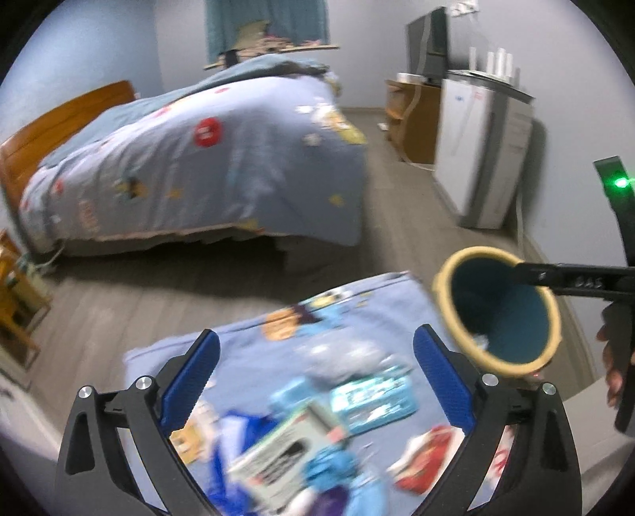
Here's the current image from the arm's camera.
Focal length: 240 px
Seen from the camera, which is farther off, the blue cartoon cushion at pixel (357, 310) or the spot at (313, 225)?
The spot at (313, 225)
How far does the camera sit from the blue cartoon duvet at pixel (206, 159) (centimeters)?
49 centimeters
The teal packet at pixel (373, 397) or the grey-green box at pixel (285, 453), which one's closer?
The grey-green box
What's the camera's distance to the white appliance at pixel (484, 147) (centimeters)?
61 centimeters
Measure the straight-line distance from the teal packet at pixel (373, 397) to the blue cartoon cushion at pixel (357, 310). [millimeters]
132 millimeters
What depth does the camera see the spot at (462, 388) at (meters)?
0.06 meters
